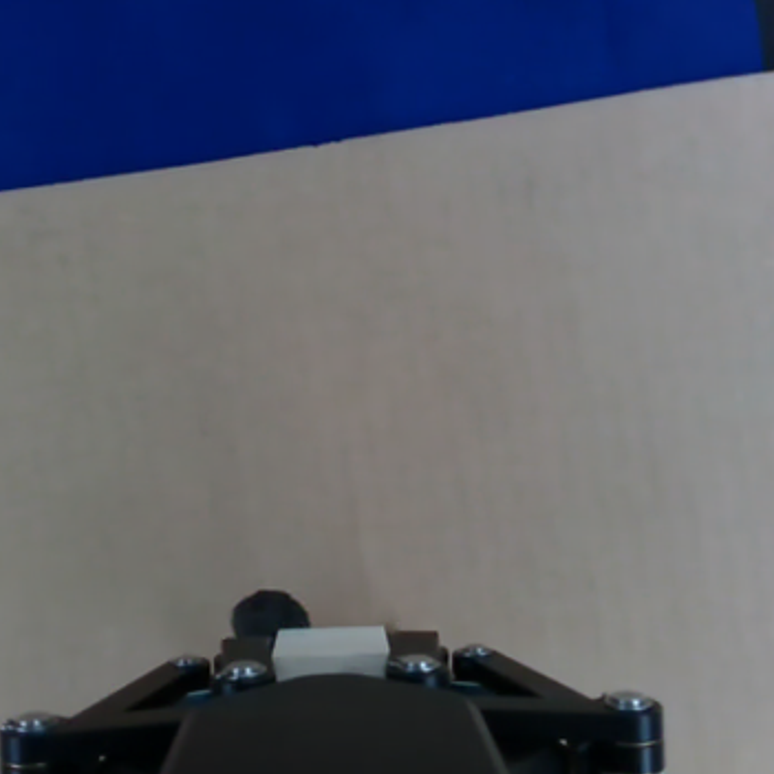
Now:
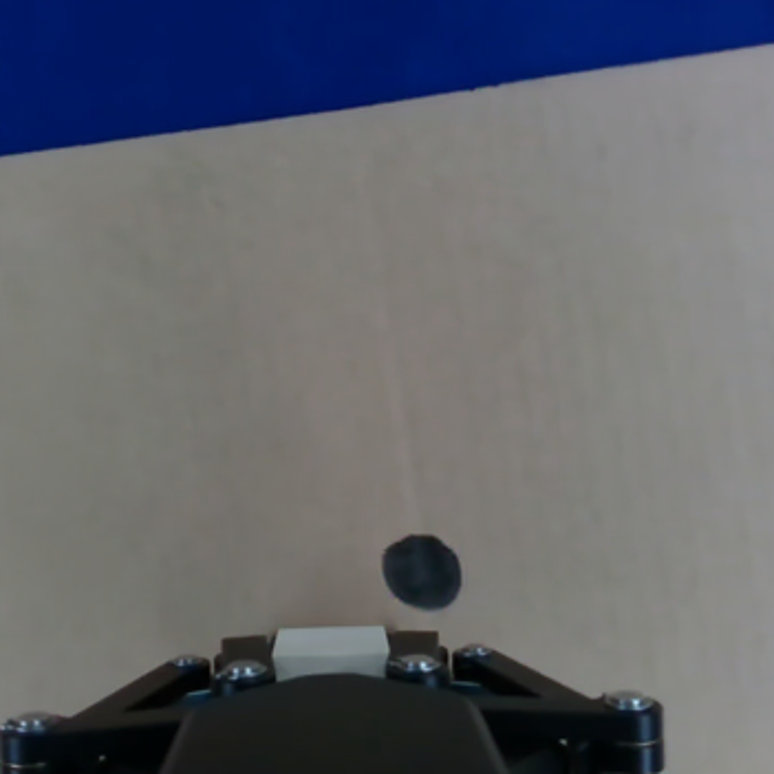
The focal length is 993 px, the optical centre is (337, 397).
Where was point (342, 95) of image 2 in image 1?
[190, 151]
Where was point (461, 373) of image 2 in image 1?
[312, 429]
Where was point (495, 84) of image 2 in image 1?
[342, 139]
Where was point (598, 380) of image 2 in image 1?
[448, 434]
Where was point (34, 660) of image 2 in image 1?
out of view
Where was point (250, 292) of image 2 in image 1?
[98, 349]
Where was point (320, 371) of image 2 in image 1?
[170, 428]
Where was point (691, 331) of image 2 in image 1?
[539, 384]
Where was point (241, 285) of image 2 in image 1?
[89, 343]
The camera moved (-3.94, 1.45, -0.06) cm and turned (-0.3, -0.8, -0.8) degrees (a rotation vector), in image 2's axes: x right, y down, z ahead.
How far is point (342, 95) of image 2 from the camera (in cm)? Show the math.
Same point in image 1: (190, 151)
Lens distortion: small
Without the rotation = (190, 151) rotated by (0.3, 0.8, 0.8) degrees = (207, 144)
Disparity in x = 207 - 342 = -135 px
Pixels from centre = 207 - 337 = -130 px
Depth = (focal length · move right - pixels from centre · move ahead) / disparity = (993 · (-3.94) - (-130) · (-0.06)) / (-135) = (-3912.42 - 7.8) / (-135) = -3920.22 / (-135) = 29.0 cm
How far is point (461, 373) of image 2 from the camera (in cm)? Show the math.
Same point in image 1: (312, 429)
Lens distortion: small
Without the rotation = (312, 429) rotated by (0.3, 0.8, 0.8) degrees = (325, 424)
Disparity in x = 325 - 461 = -136 px
Pixels from centre = 325 - 337 = -12 px
Depth = (focal length · move right - pixels from centre · move ahead) / disparity = (993 · (-3.94) - (-12) · (-0.06)) / (-136) = (-3912.42 - 0.72) / (-136) = -3913.14 / (-136) = 28.8 cm
